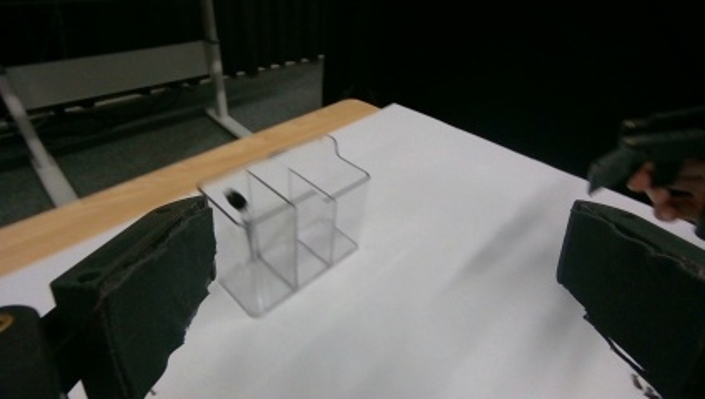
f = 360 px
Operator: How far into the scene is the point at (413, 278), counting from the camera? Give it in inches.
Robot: ~13.3 in
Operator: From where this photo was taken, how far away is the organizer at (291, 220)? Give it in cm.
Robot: ~25.8 cm
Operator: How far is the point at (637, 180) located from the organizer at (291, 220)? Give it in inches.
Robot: ~10.8 in
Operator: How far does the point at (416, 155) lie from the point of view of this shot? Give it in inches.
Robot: ~20.4 in
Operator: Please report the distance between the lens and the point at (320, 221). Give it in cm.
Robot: ~28.6 cm
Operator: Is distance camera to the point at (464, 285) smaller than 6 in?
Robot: no
